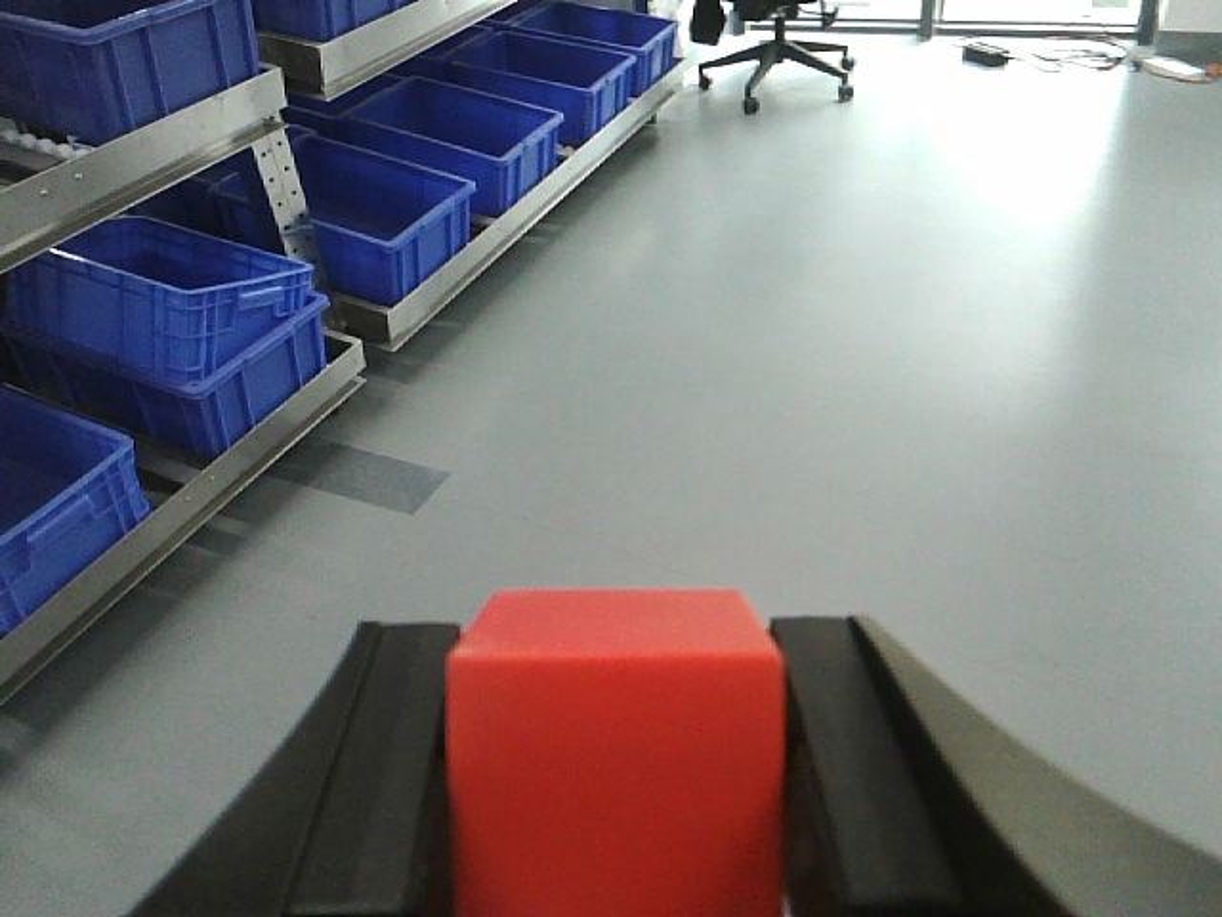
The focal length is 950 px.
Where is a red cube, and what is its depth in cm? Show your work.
Position in the image: (617, 717)
Edges: (447, 753), (783, 753)
Apparent size = 783 - 447 = 336 px
Real size: about 3.3 cm
Depth = focal length * real size / apparent size = 950 * 3.3 / 336 = 9.3 cm
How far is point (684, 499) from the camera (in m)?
1.715
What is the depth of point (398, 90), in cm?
242.2
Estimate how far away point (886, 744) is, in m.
0.092
